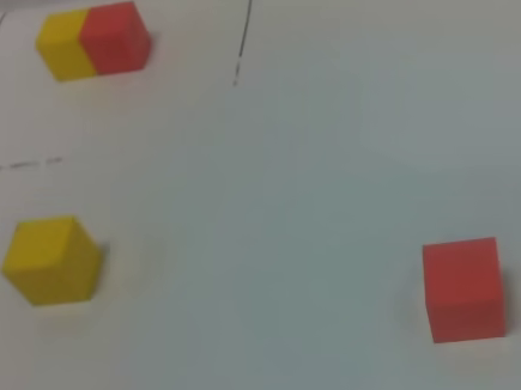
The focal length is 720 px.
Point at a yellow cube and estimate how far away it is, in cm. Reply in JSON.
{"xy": [54, 262], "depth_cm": 39.5}
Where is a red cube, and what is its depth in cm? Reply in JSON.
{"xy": [462, 288], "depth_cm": 33.9}
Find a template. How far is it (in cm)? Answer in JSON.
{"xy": [92, 42], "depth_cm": 53.6}
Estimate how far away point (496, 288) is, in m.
0.335
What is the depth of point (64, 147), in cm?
50.8
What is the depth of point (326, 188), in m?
0.447
